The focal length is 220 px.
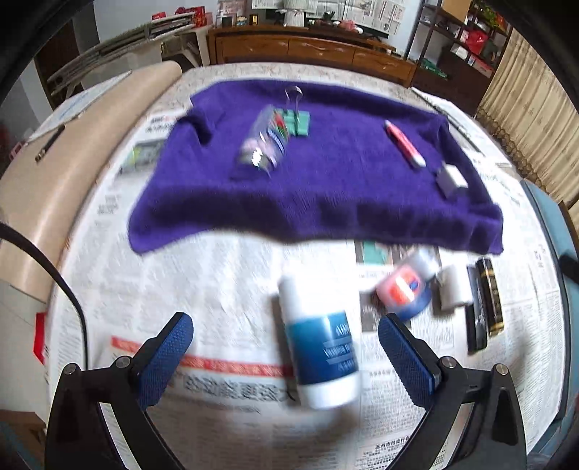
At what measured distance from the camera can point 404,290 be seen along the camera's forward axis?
130 millimetres

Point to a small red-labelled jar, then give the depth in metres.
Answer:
(402, 289), 0.131 metres

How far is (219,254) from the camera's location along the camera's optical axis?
15.3 cm

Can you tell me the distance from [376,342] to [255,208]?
0.121 meters

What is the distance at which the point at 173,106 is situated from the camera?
0.254m

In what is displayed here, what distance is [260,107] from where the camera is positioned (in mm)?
236

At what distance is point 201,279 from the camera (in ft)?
0.473

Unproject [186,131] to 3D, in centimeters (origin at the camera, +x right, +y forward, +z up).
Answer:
(-8.9, 16.3, 10.8)

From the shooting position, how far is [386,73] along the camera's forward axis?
136.7 centimetres

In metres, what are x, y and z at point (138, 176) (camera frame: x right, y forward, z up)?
(-0.154, 0.185, 0.079)

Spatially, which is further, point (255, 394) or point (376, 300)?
point (376, 300)

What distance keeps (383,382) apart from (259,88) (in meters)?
0.333

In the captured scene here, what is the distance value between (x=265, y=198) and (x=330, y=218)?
45mm

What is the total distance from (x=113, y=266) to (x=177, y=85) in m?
0.373

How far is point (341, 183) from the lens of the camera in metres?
0.186

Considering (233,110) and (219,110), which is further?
(233,110)

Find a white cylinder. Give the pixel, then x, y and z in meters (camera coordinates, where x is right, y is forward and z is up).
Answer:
[452, 289], at (0.124, 0.130, -0.028)

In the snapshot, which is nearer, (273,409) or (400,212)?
(273,409)

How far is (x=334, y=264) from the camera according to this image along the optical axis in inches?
6.12
